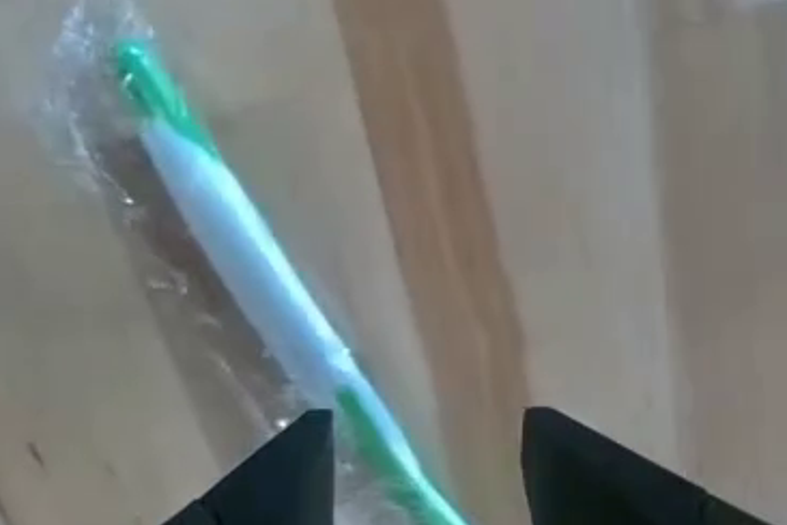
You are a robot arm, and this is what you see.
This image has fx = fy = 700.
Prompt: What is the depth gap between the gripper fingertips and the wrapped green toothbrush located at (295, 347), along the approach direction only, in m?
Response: 0.018

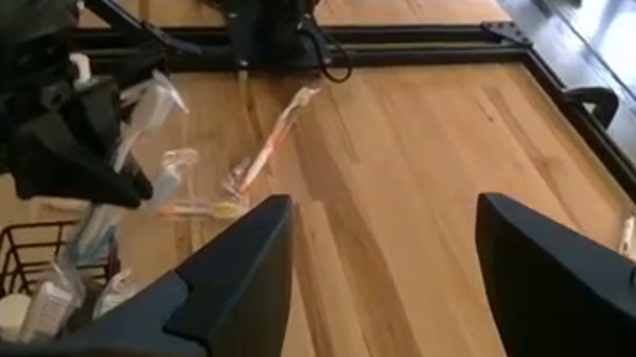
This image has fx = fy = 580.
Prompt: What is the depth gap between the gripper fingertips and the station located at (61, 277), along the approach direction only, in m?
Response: 0.155

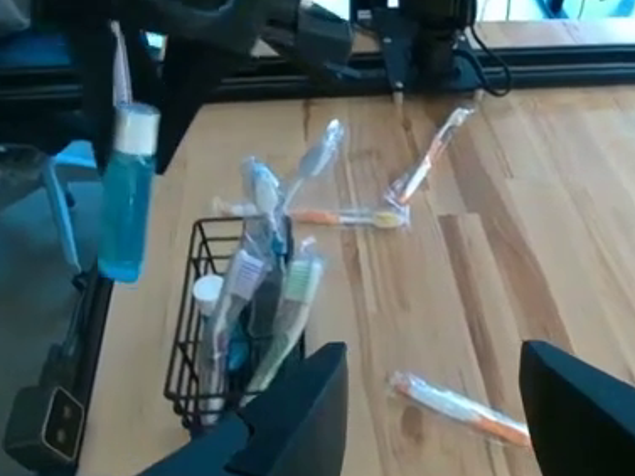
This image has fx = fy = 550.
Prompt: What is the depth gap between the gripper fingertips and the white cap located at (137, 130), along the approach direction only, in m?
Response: 0.167

